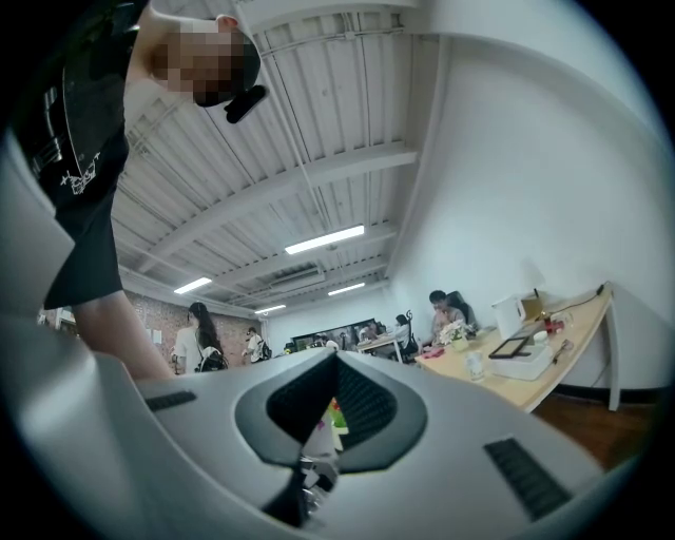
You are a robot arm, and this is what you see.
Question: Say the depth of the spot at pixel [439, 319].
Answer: 1.727 m

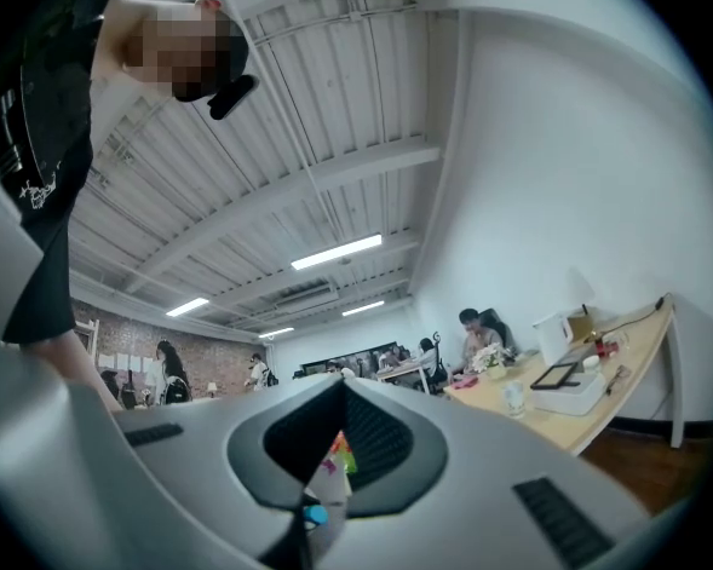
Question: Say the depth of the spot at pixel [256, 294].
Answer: 3.313 m

